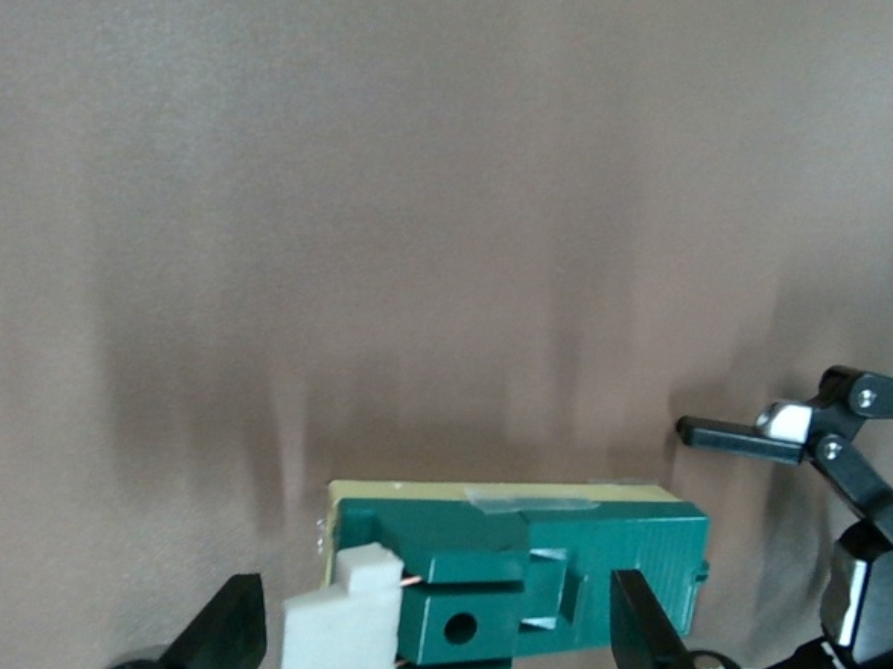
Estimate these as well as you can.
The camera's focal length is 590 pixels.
alignment offset from the gripper's centerline to the white toggle: Left 0.021 m; down 0.001 m.
